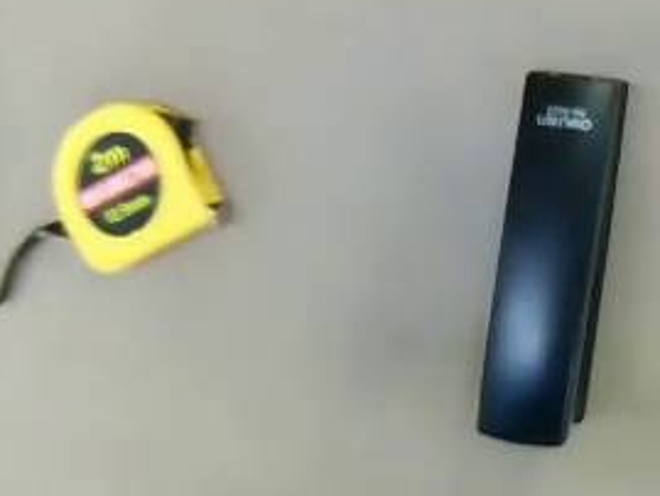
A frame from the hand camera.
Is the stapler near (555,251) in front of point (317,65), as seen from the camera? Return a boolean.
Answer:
True
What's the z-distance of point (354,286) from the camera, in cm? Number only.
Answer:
32.4
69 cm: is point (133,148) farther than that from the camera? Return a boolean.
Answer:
False
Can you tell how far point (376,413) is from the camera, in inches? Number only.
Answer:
12.9
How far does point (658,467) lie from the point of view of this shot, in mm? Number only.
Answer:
294
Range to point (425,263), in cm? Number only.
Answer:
31.3
